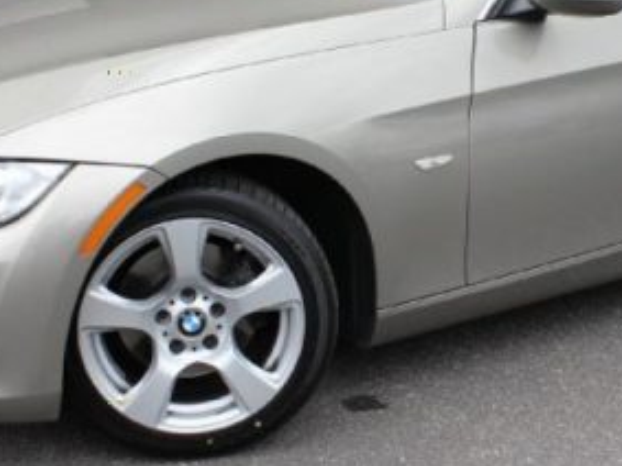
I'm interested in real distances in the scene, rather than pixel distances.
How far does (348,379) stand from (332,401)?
18 cm

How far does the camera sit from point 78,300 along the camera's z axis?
3.19 metres

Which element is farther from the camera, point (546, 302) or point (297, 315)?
point (546, 302)

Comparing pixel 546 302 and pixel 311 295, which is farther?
pixel 546 302

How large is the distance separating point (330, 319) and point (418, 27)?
83 cm

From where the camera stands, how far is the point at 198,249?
332 cm

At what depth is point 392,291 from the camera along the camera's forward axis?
368 centimetres

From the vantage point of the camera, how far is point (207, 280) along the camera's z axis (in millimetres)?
3382

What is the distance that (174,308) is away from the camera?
3.35 metres

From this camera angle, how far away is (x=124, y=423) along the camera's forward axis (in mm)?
3355

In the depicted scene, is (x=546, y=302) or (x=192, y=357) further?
(x=546, y=302)

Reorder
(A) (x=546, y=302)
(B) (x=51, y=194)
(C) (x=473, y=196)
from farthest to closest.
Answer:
(A) (x=546, y=302)
(C) (x=473, y=196)
(B) (x=51, y=194)

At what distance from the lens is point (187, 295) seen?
3355mm

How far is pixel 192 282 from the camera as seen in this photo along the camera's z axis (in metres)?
3.33

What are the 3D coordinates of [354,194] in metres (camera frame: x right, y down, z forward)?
(0.11, -0.10, 3.50)

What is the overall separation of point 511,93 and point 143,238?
115cm

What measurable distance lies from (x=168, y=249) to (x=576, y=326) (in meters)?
1.69

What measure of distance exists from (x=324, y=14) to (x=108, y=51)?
60 centimetres

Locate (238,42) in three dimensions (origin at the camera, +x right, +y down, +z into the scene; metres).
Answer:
(-0.19, -0.49, 3.45)

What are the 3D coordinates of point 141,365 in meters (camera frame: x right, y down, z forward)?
(-0.43, 0.33, 3.45)

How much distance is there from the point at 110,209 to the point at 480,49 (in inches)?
46.8

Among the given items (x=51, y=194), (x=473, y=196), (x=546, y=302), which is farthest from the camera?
(x=546, y=302)

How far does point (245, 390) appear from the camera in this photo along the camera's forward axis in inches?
135
